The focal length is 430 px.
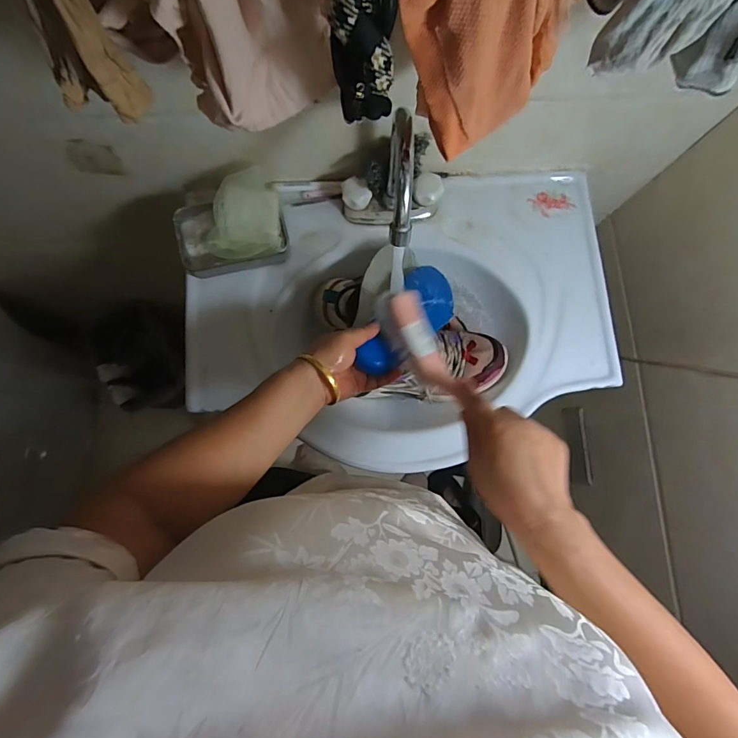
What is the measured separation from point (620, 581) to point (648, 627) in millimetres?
29

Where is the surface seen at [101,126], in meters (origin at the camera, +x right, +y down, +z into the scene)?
(-0.311, -0.283, 0.495)

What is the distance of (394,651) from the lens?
0.18 meters

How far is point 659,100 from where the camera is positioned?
512mm

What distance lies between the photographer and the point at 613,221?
0.80 metres

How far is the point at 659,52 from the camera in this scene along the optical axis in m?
0.29

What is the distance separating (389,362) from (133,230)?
80.7 centimetres

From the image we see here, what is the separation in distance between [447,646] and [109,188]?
2.332 ft

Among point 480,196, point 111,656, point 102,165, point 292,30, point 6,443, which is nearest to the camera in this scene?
point 111,656

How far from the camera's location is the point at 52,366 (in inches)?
40.56

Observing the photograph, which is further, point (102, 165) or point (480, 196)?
point (480, 196)

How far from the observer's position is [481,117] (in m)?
0.34

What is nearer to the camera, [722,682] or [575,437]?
[722,682]

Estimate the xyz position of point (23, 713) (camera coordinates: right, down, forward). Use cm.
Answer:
(-10.8, 10.8, 13.4)

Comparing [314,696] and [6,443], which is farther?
[6,443]

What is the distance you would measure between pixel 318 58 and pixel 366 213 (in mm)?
329

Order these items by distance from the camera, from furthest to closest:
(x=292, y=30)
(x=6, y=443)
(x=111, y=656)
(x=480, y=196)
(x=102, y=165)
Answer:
(x=6, y=443) → (x=480, y=196) → (x=102, y=165) → (x=292, y=30) → (x=111, y=656)

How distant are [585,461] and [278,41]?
0.96 meters

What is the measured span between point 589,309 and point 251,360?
0.48m

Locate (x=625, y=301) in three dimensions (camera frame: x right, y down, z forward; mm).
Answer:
(468, -123, 775)

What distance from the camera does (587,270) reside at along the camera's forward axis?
61.0 centimetres

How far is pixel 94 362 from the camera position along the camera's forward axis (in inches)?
42.47

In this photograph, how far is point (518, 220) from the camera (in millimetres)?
637
